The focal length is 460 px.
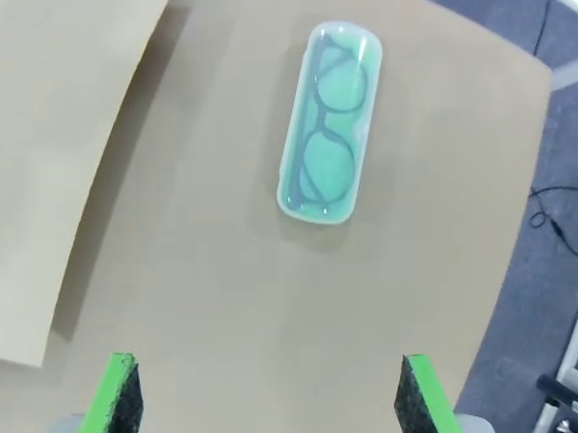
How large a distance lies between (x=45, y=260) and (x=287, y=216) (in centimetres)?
19.2

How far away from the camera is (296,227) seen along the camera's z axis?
37.1cm

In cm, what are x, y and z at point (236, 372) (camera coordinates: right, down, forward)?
(-4.3, 12.9, 36.4)

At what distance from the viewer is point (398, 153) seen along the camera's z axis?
0.379 meters

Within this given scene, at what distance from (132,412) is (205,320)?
0.811ft

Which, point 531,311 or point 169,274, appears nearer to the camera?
point 169,274

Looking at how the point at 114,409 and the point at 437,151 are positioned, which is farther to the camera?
the point at 437,151

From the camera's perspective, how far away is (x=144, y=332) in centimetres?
35.8

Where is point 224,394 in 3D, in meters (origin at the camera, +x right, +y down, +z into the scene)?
(-0.054, 0.148, 0.363)

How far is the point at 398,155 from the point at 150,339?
0.257 metres

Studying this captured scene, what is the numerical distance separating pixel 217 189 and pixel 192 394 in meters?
0.172

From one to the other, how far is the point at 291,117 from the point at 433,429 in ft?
1.002

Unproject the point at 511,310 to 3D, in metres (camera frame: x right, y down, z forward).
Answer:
(0.701, 0.285, 1.311)

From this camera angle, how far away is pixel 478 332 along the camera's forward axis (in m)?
0.382

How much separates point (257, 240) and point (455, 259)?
172mm

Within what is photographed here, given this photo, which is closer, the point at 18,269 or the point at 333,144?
the point at 18,269

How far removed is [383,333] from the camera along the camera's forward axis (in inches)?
14.76

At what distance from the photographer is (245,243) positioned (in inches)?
14.42

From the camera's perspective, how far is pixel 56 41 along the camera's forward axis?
11.24 inches

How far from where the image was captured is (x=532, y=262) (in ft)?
4.322

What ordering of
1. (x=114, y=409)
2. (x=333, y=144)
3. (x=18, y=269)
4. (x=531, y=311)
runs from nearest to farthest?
(x=114, y=409) → (x=18, y=269) → (x=333, y=144) → (x=531, y=311)

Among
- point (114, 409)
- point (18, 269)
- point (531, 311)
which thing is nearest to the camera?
point (114, 409)

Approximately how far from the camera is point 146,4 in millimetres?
316
